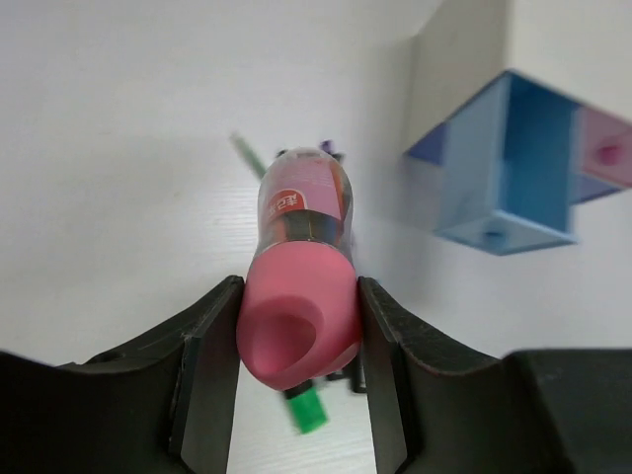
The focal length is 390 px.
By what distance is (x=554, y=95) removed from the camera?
30.0 cm

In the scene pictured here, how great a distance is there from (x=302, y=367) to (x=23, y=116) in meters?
0.35

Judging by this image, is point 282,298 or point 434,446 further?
point 282,298

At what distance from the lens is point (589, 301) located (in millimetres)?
466

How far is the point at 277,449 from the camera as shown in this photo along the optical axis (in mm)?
329

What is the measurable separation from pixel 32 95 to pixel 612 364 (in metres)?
0.42

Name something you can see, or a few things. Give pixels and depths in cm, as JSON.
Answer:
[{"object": "short tube", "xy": [300, 202], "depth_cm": 16.6}]

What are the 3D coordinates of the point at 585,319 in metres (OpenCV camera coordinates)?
(0.320, 0.092, 0.459)

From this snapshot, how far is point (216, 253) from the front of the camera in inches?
13.67

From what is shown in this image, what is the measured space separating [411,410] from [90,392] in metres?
0.05

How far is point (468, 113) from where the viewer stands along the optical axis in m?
0.32

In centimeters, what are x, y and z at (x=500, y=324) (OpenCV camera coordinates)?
(19.9, 9.0, 42.2)

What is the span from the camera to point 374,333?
106mm

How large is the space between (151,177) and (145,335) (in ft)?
0.94

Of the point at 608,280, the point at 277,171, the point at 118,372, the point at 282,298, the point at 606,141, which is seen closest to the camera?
the point at 118,372

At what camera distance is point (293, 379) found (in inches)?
4.96

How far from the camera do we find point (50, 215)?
31.3 cm

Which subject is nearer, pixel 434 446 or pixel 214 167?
pixel 434 446
